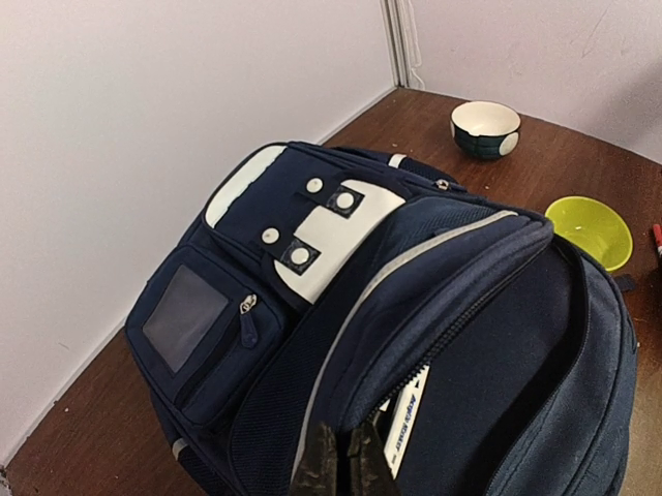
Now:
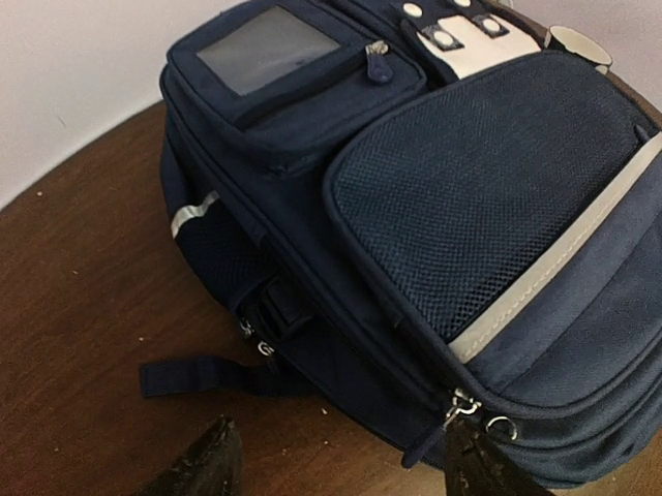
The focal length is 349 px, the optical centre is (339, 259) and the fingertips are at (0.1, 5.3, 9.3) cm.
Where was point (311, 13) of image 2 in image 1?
[204, 267]
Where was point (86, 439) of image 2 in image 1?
out of view
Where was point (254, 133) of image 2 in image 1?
[187, 411]
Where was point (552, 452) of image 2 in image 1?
out of view
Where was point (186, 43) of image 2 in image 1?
[134, 320]
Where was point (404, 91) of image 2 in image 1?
[269, 346]
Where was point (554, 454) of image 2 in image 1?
out of view
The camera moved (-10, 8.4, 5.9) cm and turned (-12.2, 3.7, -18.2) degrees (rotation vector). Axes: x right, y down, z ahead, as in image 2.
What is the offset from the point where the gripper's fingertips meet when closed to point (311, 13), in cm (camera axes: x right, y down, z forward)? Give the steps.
In image 1: (204, 267)
Lens distortion: too large to triangulate
Depth by eye ~ 20.0 cm
Right of the camera ~ -1.9 cm
Down from the camera ~ -17.0 cm
Offset = (right, down, depth) - fingertips = (-1.9, -17.0, 20.0) - (0.1, 5.3, 9.3) = (-2.0, -22.3, 10.7) cm
Would closing now pinch that exact spot? no
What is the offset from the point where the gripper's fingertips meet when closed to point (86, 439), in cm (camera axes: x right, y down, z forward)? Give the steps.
In image 1: out of view, so can't triangulate
Depth by eye ~ 19.7 cm
Right of the camera ~ -19.7 cm
Down from the camera ~ 14.1 cm
Offset = (right, down, depth) - fingertips = (-19.7, 14.1, 19.7) - (0.1, 5.3, 9.3) = (-19.8, 8.8, 10.4) cm
Would closing now pinch that exact spot? no
